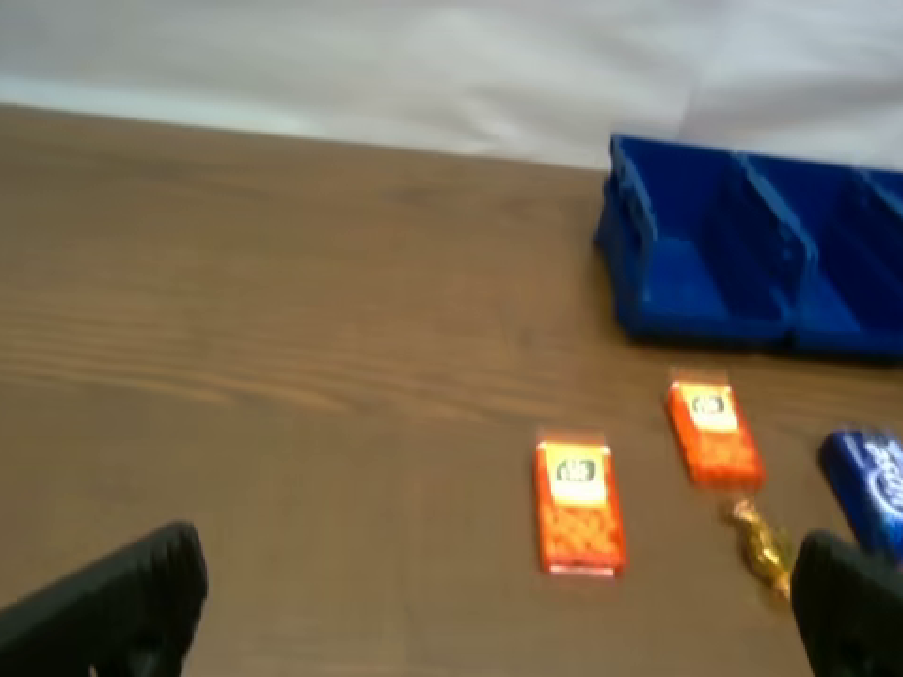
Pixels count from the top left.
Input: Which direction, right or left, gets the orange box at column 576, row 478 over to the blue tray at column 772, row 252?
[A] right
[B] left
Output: [A]
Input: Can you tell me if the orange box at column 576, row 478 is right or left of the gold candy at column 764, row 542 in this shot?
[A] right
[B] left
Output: [B]
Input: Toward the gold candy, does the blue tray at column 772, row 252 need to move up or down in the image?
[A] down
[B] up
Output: [A]
